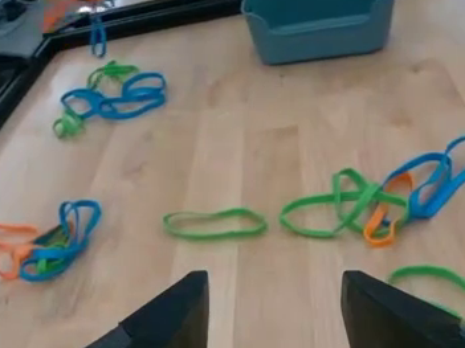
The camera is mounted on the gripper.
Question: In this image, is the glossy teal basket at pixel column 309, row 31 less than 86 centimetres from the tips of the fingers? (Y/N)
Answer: Y.

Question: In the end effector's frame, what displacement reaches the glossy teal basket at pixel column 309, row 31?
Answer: 5.9 centimetres to the right, 9.0 centimetres up, 36.9 centimetres forward.

